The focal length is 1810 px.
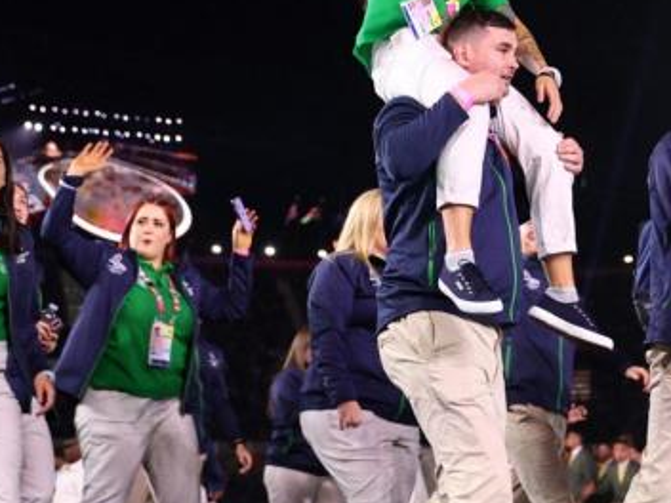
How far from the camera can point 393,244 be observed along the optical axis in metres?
5.58

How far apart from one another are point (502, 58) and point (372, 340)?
3146mm

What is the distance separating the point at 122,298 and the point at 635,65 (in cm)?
2151

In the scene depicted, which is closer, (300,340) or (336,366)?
(336,366)

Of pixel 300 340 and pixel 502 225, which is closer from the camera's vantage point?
pixel 502 225

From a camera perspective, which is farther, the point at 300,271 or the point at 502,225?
the point at 300,271

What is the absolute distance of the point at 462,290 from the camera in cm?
529

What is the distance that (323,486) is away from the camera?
10641 millimetres

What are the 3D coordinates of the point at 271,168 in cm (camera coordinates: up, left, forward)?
(151, 115, 3304)

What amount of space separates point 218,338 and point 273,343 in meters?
1.32

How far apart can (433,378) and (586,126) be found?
2460cm

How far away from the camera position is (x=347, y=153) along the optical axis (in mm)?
32129

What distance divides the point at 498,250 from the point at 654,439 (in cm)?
95

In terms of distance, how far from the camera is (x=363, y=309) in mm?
8403

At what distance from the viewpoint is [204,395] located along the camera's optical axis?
11.4 metres

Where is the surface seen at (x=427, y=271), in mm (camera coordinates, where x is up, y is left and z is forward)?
(-60, -275, 5387)

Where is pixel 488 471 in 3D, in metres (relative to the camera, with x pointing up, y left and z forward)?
(-0.64, -0.45, 5.29)

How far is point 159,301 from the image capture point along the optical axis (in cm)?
799

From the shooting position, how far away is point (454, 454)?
5319mm

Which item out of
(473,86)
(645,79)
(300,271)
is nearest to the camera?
(473,86)

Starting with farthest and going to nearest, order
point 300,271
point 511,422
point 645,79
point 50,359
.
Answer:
point 300,271, point 645,79, point 50,359, point 511,422

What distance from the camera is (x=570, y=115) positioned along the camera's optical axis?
1152 inches

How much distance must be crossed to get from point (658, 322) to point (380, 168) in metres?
1.09
